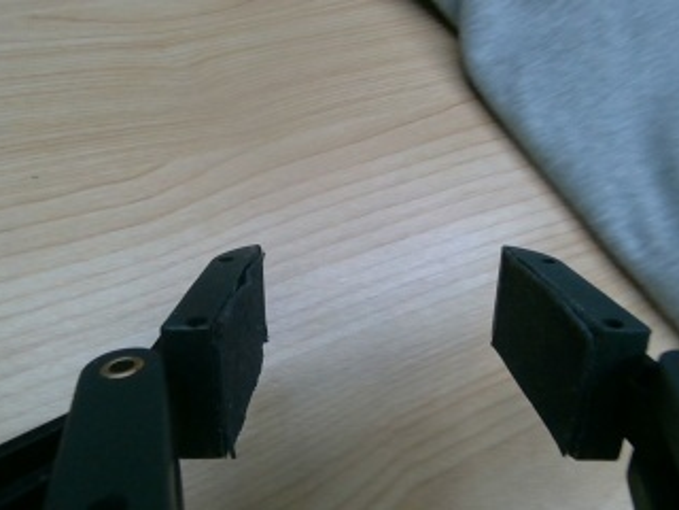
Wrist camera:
depth of the spot at pixel <429, 341>
(in centimeters) Use a full sentence.
The distance from the camera to the spot at pixel <429, 341> is 13.2 cm.
Is the cloth at <648, 137> nearer than 30 cm to the camera or not?
yes
please estimate depth for the spot at pixel <85, 460>
(in centimeters) Tell me briefly.
The depth of the spot at pixel <85, 460> is 5.0 cm.
Quick one: the spot at pixel <544, 466> or the spot at pixel <578, 387>, which is farther out from the camera? Use a full sentence.
Between the spot at pixel <544, 466> and the spot at pixel <578, 387>, the one that lies farther from the camera is the spot at pixel <544, 466>.
3.3 cm: is the spot at pixel <113, 460> farther than that from the camera?
yes
If you measured from the camera, how much farther would the spot at pixel <327, 226> be than the spot at pixel <646, 396> in centimeters? Use a full sentence.
The additional distance from the camera to the spot at pixel <327, 226>, beyond the spot at pixel <646, 396>, is 8.3 cm.
Quick check: how far is the spot at pixel <429, 341> from the cloth at <648, 137> in centimeters? Use a full sentence.
The direct distance between the spot at pixel <429, 341> and the cloth at <648, 137> works out to 12.4 cm.
